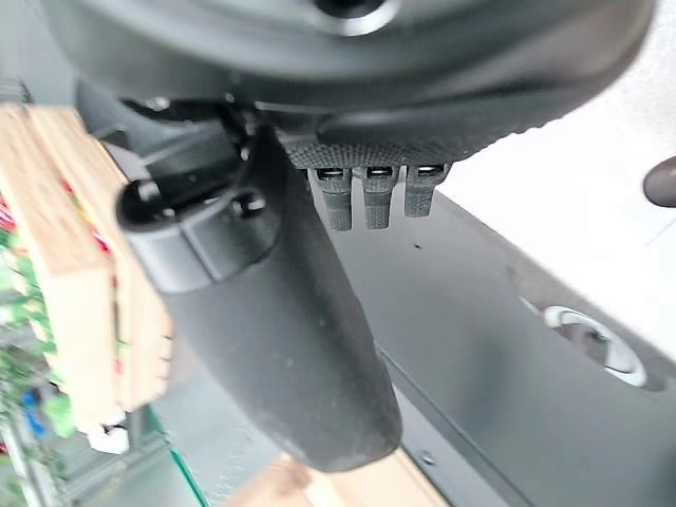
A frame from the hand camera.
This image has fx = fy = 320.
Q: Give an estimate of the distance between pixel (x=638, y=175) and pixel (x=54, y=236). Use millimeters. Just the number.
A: 791
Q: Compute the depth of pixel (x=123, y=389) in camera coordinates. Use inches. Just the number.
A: 19.4
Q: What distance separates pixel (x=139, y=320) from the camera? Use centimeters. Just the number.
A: 42.3
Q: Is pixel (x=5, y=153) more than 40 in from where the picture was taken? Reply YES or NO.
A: NO
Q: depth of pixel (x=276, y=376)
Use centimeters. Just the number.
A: 6.7
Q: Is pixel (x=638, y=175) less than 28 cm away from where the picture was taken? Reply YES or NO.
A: NO
